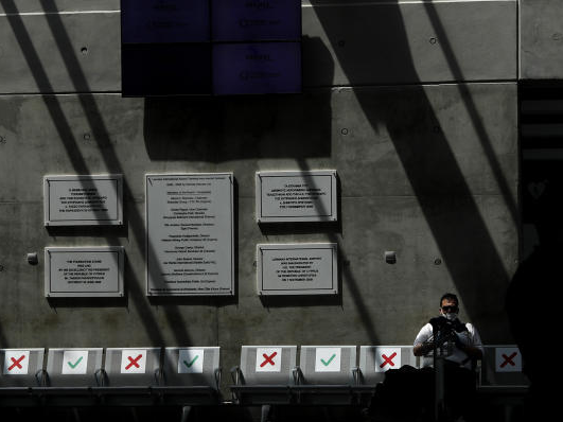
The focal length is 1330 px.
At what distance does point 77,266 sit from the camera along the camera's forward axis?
16165 mm

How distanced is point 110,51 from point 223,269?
299 cm

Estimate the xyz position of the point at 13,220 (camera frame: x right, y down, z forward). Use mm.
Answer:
(-3305, 111, 16221)

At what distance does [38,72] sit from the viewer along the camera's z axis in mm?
16144

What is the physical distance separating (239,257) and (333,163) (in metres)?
1.60

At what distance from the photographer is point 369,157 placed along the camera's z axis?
52.4 ft

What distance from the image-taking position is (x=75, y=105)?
1612cm

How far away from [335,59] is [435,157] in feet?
5.47

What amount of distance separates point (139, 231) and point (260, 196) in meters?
1.55

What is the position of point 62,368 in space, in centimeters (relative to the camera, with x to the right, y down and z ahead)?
(-267, 192, 1605)

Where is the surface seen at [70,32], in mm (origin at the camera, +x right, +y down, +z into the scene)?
(-2580, -2186, 16132)

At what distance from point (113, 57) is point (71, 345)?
11.7 feet

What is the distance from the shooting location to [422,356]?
1534 cm

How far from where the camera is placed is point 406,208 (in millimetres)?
15933

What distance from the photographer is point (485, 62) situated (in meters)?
15.8

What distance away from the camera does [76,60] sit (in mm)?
16135

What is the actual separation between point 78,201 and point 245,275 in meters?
2.22

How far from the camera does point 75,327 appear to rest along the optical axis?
16.2 m
